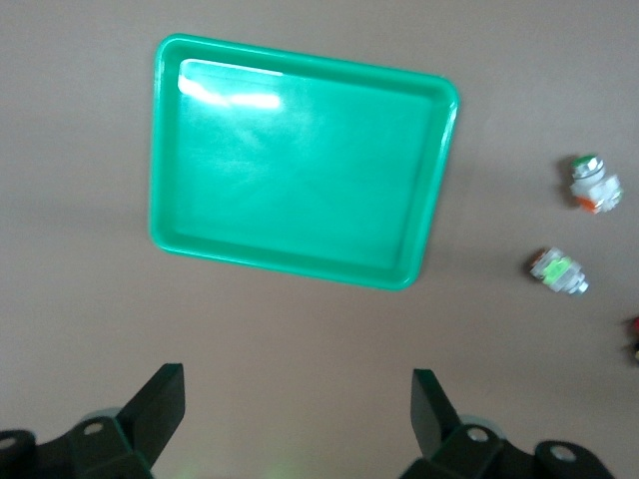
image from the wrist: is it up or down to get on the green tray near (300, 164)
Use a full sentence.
In image space, the end effector points at the green tray near (300, 164) after moving up.

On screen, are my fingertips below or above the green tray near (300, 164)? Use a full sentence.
The fingertips appear below the green tray near (300, 164) in the camera image.

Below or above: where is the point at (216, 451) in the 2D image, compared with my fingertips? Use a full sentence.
In the 2D image, the point at (216, 451) is below the fingertips.

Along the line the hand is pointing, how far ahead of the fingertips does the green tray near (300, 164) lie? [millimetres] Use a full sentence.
The remaining forward travel before the fingers are even with the green tray near (300, 164) is 317 mm.

